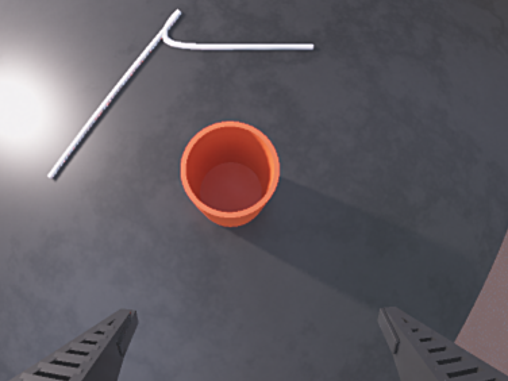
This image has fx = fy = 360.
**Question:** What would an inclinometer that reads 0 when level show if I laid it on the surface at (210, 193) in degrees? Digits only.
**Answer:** 0

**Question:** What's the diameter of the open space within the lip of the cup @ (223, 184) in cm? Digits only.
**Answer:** 8

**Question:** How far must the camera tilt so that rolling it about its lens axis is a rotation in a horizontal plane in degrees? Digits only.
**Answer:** 10

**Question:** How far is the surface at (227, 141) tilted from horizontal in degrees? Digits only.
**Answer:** 89

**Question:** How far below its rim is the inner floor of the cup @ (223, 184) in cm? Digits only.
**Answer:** 12

